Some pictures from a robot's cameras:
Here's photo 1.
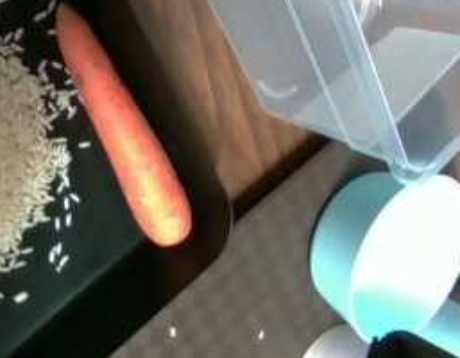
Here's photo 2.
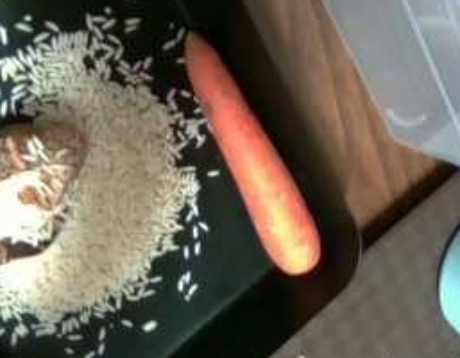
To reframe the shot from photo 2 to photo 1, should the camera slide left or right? right
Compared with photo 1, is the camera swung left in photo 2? yes
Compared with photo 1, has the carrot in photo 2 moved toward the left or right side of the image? right
